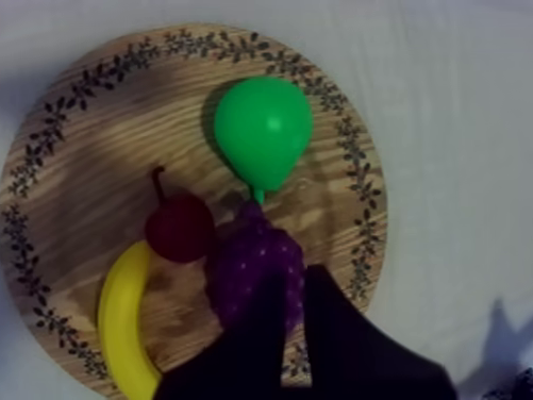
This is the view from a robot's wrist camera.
### How much jaw opening does the pear located at [264, 126] require?
Around 7.1cm, I'd say.

### In this picture, how far from the camera is the pear located at [264, 126]?
The depth is 27.5cm.

